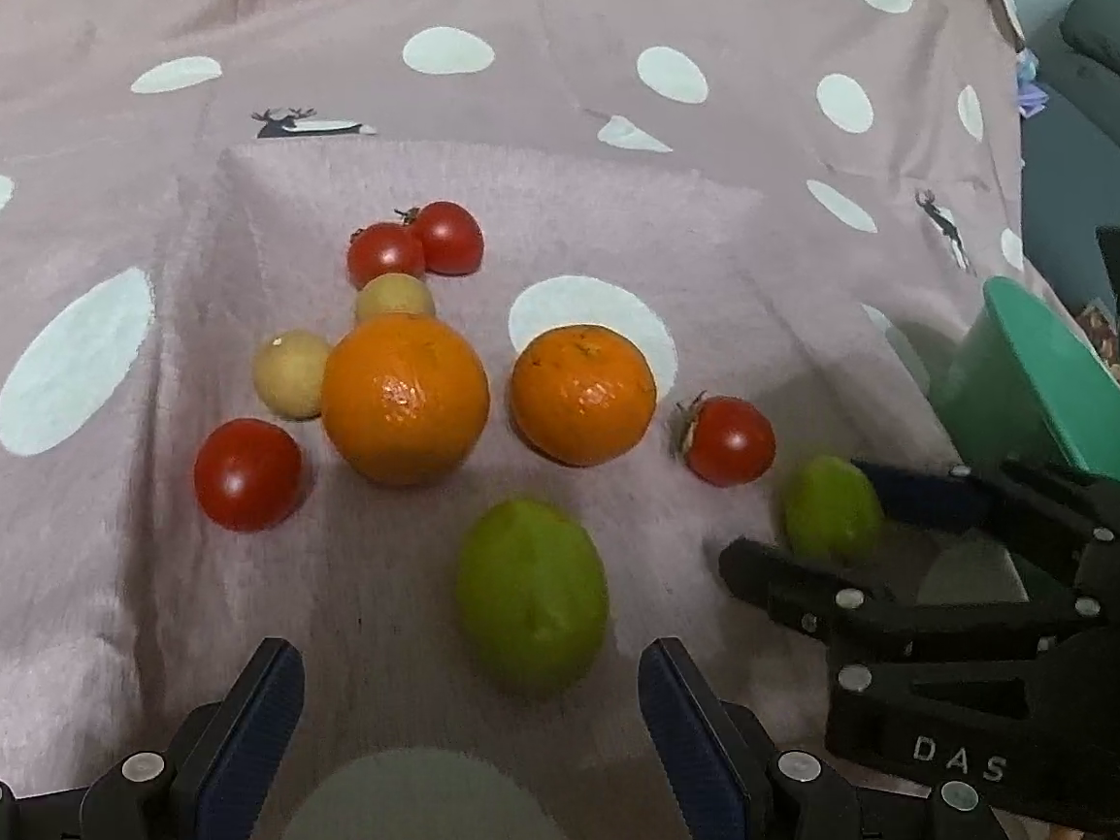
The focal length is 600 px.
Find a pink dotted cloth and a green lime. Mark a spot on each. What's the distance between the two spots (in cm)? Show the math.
Pink dotted cloth: at (92, 507), depth ≈ 11.9 cm
Green lime: at (534, 595), depth ≈ 12.5 cm
Offset in the image plane ≈ 10.3 cm
Depth offset = 12.5 − 11.9 = 0.6 cm
Distance = √(offset in the image plane² + depth offset²) = √(10.3² + 0.6²) = 10.3 cm
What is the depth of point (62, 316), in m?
0.164
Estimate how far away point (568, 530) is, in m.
0.137
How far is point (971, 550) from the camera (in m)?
0.158
